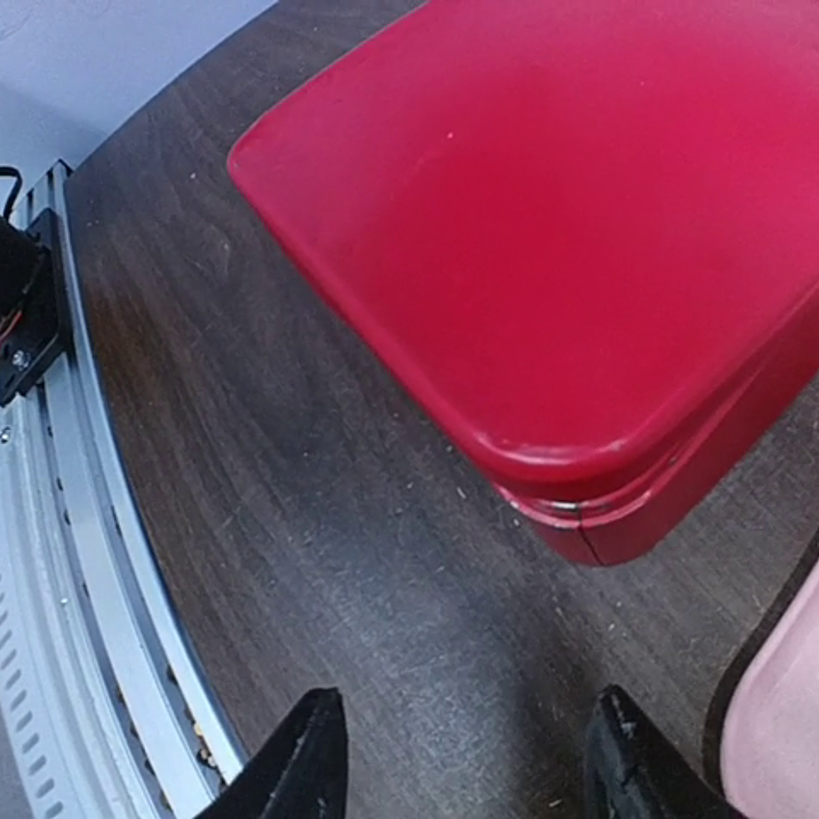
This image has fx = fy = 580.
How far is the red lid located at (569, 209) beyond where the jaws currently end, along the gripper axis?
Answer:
Approx. 2.3 inches.
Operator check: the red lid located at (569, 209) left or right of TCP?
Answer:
Right.
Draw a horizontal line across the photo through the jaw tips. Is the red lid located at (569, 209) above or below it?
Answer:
Above.
